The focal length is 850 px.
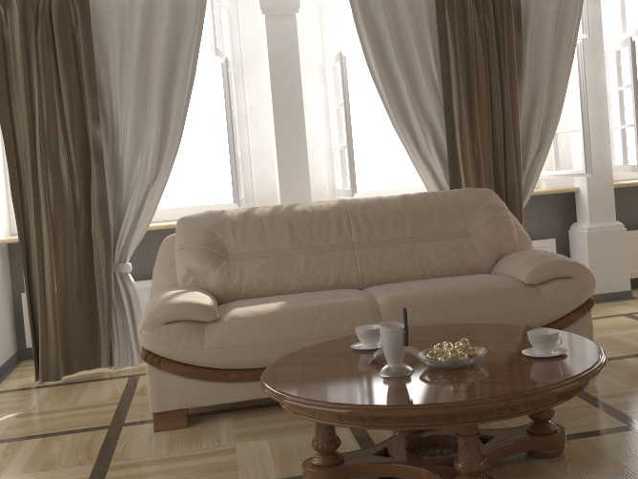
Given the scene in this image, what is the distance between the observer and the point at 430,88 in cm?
515

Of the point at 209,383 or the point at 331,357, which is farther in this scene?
the point at 209,383

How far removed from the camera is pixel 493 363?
2731 mm

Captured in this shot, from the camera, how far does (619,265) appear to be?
5.74 m

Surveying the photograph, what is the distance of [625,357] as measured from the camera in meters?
4.19

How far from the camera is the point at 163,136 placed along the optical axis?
5042 millimetres

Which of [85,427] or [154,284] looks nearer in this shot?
[85,427]

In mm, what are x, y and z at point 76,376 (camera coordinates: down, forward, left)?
(780, 5009, 1381)

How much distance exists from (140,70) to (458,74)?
188cm

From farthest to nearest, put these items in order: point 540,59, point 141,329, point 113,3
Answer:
point 540,59 > point 113,3 > point 141,329

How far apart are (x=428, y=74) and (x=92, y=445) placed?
290 cm

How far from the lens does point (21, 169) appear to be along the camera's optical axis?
192 inches

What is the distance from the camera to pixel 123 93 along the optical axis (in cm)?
495

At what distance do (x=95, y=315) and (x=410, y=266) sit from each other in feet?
6.31

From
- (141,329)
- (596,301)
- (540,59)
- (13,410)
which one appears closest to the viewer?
(141,329)

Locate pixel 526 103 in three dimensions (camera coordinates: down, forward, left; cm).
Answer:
(-87, 528, -133)

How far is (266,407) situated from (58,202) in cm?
182

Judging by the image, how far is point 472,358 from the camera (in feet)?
8.74

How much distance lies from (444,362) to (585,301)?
1533 millimetres

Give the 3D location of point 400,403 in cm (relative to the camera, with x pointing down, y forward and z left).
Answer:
(46, 238, -23)

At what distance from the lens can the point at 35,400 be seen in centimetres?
453

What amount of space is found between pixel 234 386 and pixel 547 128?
9.00ft

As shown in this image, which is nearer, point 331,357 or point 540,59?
point 331,357
